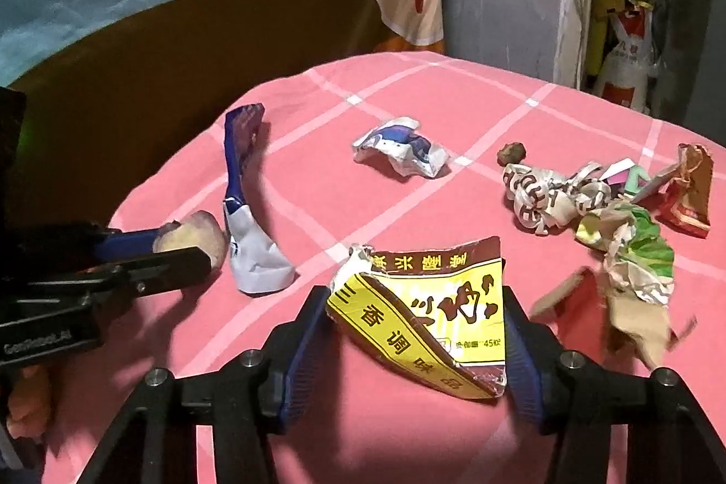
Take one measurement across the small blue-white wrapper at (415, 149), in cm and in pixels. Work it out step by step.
True size ≈ 5.2 cm
Edge pixels: (365, 133), (447, 160)
Apparent size = sqrt((447 - 365)^2 + (160 - 133)^2) = 86 px
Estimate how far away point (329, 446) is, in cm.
9.2
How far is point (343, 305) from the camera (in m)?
0.10
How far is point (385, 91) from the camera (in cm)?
26.8
